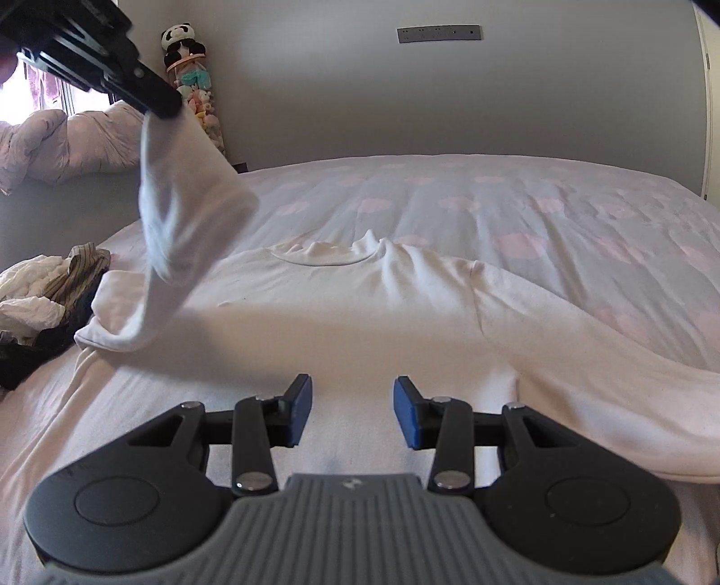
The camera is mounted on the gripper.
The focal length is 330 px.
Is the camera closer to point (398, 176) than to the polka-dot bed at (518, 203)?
No
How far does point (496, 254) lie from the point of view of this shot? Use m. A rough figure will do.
About 0.37m
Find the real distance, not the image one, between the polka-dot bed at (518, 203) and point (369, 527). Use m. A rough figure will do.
About 0.58m
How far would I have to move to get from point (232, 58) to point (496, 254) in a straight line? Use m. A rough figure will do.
About 2.14m
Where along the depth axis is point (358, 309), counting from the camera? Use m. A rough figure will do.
About 0.32m
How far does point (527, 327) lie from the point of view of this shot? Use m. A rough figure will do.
About 0.26m
